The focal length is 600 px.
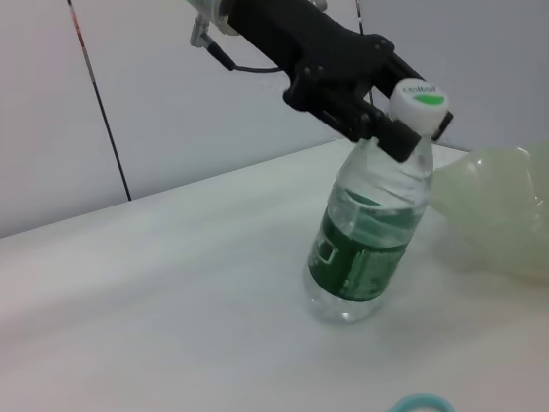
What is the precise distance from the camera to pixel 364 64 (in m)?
0.367

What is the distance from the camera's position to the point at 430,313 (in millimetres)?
426

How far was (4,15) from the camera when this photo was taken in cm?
74.8

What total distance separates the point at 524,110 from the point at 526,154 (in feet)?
0.350

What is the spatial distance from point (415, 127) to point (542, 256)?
14.0cm

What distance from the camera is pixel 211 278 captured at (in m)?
0.554

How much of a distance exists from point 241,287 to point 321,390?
0.560 feet

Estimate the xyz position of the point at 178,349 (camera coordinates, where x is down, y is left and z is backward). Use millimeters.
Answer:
(106, 71, -449)

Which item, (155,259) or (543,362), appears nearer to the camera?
(543,362)

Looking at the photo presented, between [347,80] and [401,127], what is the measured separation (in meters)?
0.045

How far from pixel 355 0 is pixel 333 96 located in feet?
1.974

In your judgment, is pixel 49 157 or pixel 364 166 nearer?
pixel 364 166

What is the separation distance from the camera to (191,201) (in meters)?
0.792

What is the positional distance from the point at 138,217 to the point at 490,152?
434 mm

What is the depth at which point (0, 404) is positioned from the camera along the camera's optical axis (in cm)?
42.8

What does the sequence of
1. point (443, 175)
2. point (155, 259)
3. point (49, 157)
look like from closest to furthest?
point (443, 175)
point (155, 259)
point (49, 157)

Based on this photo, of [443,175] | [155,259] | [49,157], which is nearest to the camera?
[443,175]

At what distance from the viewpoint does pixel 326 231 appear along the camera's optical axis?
41.4 cm

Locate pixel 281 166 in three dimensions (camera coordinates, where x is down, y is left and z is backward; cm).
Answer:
(-5.7, -1.1, -86.2)

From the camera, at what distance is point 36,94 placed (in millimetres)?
785

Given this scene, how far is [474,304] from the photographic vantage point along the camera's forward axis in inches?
16.75

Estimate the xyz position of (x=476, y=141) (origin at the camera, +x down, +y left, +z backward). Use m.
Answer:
(-0.079, -0.250, -0.734)

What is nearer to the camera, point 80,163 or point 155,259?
point 155,259
